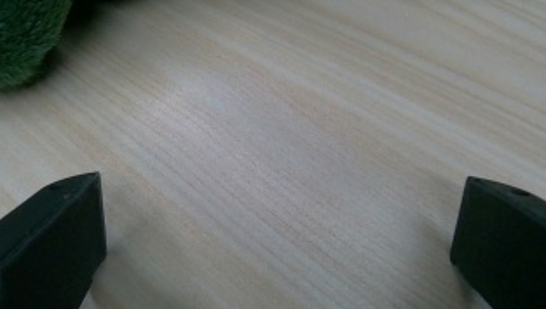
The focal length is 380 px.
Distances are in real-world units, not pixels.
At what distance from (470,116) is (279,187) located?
0.066m

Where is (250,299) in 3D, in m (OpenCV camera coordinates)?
(-0.006, 0.036, 0.093)

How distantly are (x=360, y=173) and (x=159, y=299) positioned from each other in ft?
0.211

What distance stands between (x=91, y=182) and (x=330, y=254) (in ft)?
0.201

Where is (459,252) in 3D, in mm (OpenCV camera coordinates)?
(45, 24, 95)

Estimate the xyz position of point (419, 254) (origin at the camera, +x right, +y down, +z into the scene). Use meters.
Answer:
(0.038, 0.026, 0.102)

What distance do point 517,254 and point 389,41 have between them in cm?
8.9

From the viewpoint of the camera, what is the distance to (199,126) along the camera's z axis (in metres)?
0.115

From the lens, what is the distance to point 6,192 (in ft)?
0.329

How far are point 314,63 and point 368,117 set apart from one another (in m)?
0.026

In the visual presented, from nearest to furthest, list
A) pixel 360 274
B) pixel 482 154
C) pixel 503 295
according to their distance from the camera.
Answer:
pixel 503 295, pixel 360 274, pixel 482 154

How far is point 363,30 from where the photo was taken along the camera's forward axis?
0.459 feet

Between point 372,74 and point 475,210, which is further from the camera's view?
point 372,74

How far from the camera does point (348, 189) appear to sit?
0.359ft

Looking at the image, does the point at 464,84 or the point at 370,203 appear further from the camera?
the point at 464,84

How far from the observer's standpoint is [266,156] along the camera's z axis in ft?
0.368

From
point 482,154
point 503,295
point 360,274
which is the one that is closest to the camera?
point 503,295

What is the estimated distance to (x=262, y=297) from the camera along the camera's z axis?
93mm

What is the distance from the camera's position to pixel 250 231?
0.101 metres

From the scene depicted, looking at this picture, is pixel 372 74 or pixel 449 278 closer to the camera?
pixel 449 278

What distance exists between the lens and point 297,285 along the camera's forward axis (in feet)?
0.312

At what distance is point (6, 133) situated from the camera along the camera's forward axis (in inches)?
4.30

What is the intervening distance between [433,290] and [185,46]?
0.347 feet
